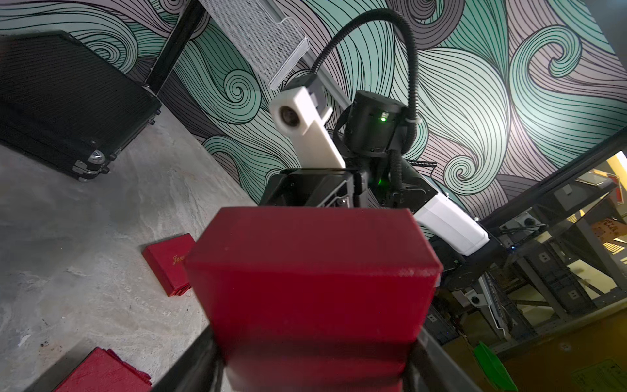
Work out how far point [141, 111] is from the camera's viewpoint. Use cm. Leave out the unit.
49.0
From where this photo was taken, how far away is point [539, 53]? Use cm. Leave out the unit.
53.5
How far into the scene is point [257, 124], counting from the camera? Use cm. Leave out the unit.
71.4
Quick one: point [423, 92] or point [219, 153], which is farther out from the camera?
point [219, 153]
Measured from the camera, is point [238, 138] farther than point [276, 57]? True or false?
true
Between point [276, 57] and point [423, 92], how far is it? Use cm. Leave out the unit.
40.6
